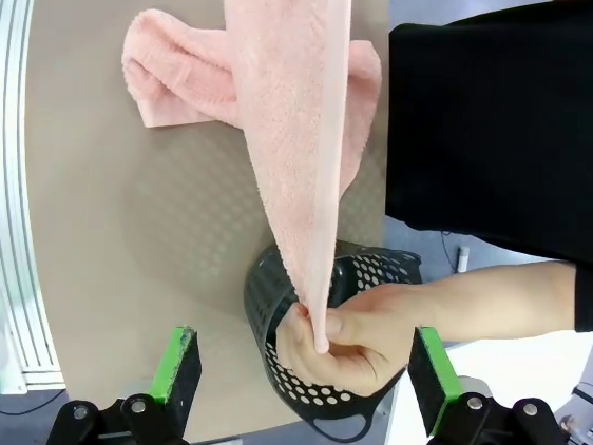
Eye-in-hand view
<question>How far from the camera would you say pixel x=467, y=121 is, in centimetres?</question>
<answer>About 50.9cm from the camera.</answer>
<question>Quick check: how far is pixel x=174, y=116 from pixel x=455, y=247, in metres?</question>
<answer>About 1.892m apart.</answer>
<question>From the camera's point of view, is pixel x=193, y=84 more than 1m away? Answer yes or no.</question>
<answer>No</answer>
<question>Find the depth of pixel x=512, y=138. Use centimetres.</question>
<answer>Depth: 44.4cm.</answer>
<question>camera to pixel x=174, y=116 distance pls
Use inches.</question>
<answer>Depth: 20.3in.</answer>
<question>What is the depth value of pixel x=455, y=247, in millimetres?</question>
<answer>Pixel x=455, y=247 sits about 2042mm away.</answer>
